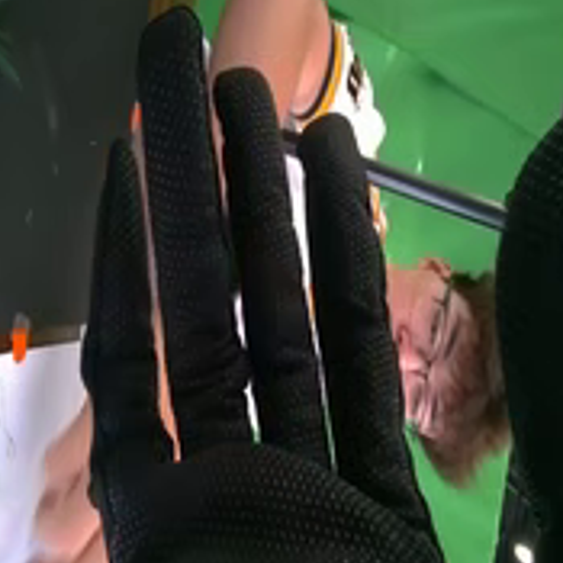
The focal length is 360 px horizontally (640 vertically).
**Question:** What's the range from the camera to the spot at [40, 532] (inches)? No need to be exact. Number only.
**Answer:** 10

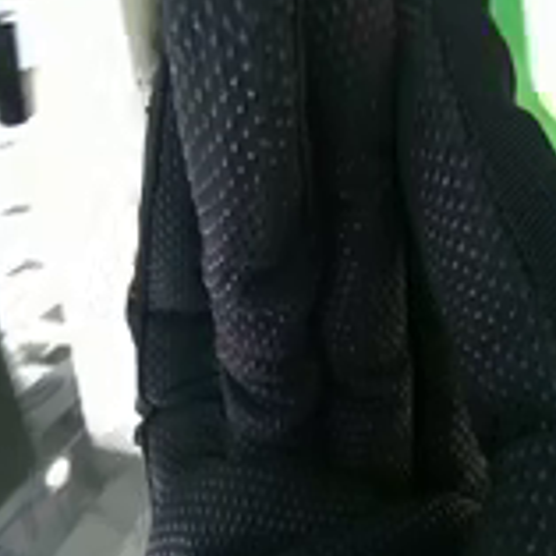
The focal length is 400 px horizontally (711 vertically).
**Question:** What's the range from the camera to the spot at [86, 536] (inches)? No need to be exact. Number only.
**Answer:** 103

